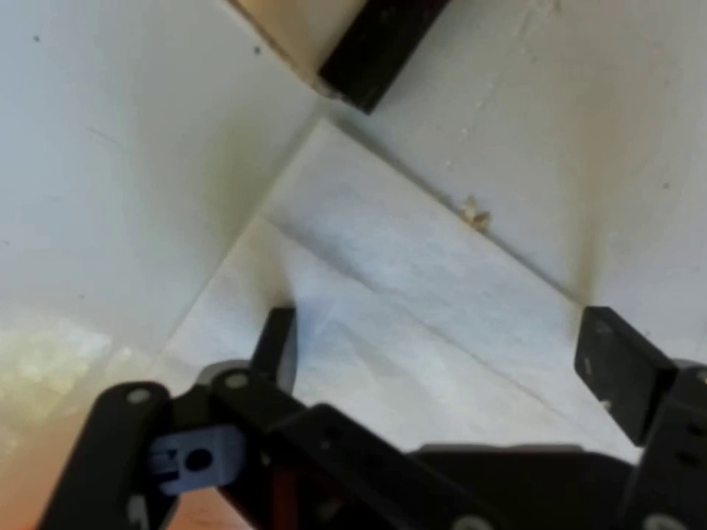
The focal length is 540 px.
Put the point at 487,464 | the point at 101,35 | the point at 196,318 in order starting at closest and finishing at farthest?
the point at 487,464 < the point at 101,35 < the point at 196,318

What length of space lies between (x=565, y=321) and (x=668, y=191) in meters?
0.048

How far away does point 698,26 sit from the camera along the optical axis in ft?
0.491

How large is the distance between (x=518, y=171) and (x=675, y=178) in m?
0.048

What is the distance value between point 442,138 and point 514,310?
0.187ft

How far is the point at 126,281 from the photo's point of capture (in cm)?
14.8

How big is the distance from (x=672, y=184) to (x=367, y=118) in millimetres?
93

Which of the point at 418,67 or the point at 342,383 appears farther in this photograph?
the point at 342,383

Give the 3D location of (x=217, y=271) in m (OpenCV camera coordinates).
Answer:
(-0.038, 0.002, 0.150)

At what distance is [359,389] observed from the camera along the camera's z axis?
0.545 feet

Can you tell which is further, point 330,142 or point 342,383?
point 342,383

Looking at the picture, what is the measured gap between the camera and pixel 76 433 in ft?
0.523

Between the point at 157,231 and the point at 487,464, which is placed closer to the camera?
the point at 487,464

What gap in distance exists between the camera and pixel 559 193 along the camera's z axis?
0.158 m

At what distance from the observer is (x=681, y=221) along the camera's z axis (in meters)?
0.166

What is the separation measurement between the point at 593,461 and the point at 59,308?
0.448ft

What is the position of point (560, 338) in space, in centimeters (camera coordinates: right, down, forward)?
(6.4, 2.3, 17.1)

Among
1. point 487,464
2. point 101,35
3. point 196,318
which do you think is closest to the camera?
point 487,464

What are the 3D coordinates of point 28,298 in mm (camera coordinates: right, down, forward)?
(-90, 9, 146)

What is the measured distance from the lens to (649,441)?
0.092m

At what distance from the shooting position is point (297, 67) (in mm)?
135

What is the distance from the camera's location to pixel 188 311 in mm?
153

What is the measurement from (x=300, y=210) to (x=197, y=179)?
29 mm
